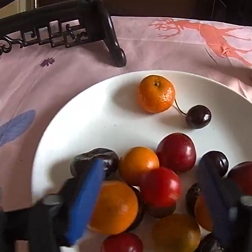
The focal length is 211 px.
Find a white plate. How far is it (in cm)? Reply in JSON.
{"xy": [95, 111], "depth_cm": 23.4}
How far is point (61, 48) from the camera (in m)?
0.350
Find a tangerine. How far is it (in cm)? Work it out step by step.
Location: (156, 93)
Endpoints: (136, 94), (175, 94)
Span in pixels = 175 − 136 = 39 px
Physical span ≈ 4.4 cm
Depth = focal length × physical span ÷ span in pixels = 211 × 4.4 ÷ 39 = 23.8 cm
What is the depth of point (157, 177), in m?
0.143
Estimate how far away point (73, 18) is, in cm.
30.5
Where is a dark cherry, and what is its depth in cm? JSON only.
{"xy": [198, 116], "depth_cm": 22.8}
